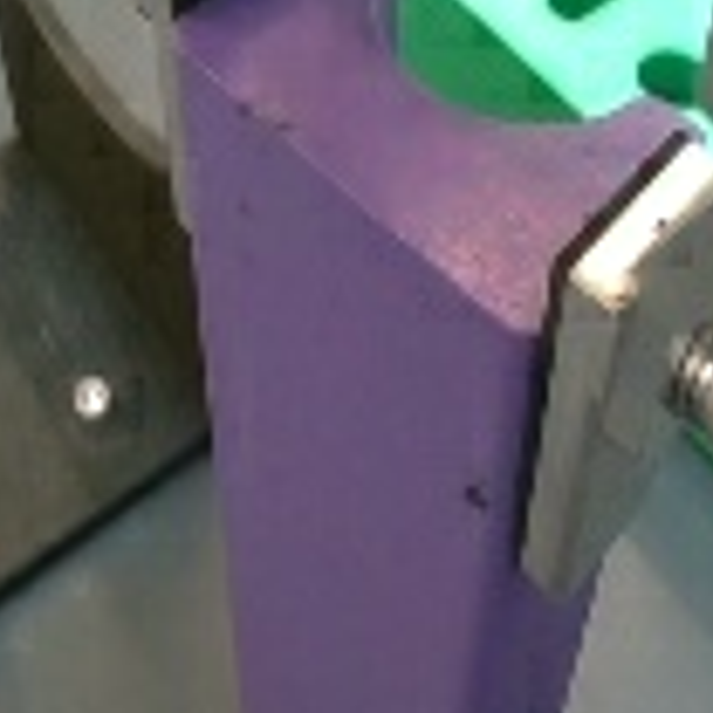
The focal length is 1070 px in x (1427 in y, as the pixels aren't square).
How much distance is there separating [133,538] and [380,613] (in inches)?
5.52

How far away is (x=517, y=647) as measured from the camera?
6.18 inches

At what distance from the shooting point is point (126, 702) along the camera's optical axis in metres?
0.259

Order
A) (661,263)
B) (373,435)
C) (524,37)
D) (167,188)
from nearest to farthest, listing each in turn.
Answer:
(661,263) < (373,435) < (167,188) < (524,37)

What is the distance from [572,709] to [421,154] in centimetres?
16.4

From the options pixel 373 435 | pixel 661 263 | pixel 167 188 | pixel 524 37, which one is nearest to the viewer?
pixel 661 263

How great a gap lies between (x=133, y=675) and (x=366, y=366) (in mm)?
152

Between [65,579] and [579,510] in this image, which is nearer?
[579,510]

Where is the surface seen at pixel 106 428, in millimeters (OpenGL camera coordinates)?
(-69, -15, -295)

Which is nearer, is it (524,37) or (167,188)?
(167,188)

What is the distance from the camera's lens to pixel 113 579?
0.278 m

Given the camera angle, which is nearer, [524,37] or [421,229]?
[421,229]

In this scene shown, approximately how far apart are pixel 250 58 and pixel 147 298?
0.178m

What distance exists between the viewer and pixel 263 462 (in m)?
0.167

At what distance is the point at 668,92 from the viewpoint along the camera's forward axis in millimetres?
322

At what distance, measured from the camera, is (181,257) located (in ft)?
0.888

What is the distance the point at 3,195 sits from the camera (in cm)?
34.3

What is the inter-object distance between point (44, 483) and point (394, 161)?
18.8 centimetres

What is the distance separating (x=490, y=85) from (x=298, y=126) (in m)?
0.210

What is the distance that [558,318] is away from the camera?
0.115 metres

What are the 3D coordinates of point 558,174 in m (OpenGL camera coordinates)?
(0.023, 0.015, -0.123)

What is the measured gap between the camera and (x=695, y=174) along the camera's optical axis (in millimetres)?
120

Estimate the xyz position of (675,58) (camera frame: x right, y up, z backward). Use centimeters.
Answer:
(9.1, 6.3, -31.6)
